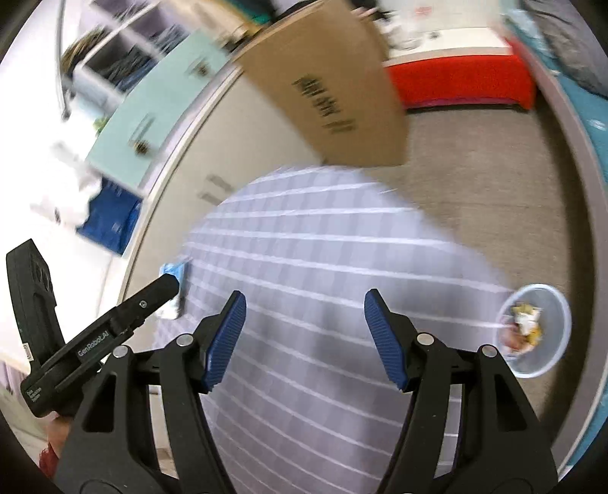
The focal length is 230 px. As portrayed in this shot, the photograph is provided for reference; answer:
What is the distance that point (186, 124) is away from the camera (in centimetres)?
75.7

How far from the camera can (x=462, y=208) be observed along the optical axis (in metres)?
0.813

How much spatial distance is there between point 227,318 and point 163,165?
85.0 cm

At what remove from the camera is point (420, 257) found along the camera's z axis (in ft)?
0.634

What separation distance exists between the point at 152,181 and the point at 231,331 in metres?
0.832

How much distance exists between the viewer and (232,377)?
0.259 meters

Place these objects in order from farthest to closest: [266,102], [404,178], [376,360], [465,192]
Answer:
[404,178], [266,102], [465,192], [376,360]

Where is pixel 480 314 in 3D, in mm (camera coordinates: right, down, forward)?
(142, 65, 143)

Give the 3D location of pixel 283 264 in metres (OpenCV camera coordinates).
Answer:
(-0.028, 0.037, 0.287)

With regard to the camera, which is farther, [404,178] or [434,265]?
[404,178]

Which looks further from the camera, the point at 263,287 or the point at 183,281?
the point at 183,281

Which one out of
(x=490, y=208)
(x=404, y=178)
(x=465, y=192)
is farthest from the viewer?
(x=404, y=178)

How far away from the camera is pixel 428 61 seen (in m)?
0.764

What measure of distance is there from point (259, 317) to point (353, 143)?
99.7cm

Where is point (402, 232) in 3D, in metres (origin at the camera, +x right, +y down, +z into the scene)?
(0.093, -0.002, 0.213)

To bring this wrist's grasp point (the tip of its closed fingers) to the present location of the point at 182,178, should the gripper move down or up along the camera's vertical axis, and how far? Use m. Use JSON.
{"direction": "up", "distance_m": 0.224}

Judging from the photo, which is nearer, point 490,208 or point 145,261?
point 145,261

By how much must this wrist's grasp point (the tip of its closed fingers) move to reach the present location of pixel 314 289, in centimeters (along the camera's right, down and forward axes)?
(0.9, 2.3, 11.7)

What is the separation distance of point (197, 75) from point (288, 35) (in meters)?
0.422

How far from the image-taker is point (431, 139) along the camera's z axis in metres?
1.018

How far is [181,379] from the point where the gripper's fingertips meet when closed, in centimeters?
8.6

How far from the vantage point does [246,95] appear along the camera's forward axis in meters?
0.845

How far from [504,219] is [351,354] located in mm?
911

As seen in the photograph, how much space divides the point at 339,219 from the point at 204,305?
0.262 metres

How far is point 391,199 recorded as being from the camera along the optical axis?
0.238 metres

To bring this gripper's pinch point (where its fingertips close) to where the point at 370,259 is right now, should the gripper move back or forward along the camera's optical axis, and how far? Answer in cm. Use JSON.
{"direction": "forward", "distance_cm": 9.3}

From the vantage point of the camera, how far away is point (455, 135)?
940 mm
